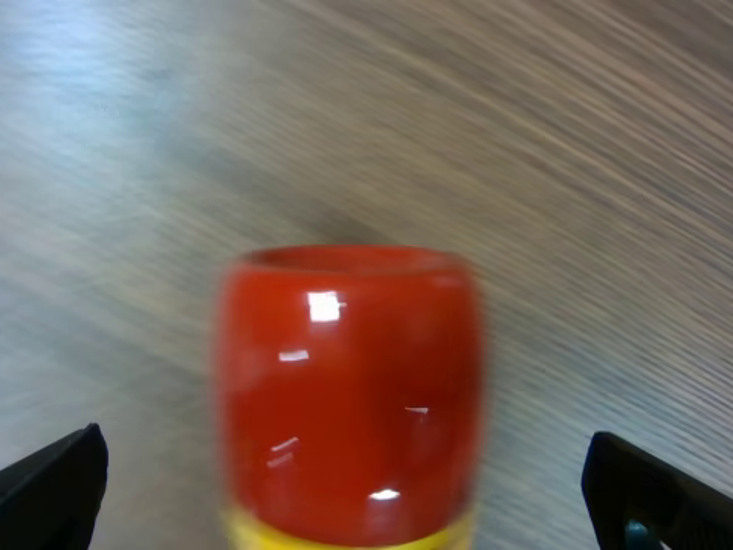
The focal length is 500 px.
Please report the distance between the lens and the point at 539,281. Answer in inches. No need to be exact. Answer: 6 inches
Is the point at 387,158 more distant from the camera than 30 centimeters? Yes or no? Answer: No
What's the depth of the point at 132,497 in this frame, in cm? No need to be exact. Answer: 14 centimeters
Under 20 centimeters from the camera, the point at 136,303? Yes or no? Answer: Yes
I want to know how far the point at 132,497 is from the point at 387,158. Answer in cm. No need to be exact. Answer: 13 centimeters
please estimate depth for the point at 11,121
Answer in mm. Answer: 134 millimeters
